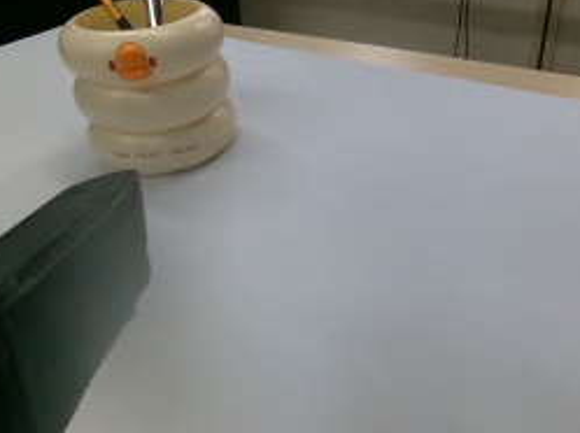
Locate the holder and estimate the distance from the camera (centimetres).
(157, 84), 30.7 cm
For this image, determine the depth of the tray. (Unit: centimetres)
not found
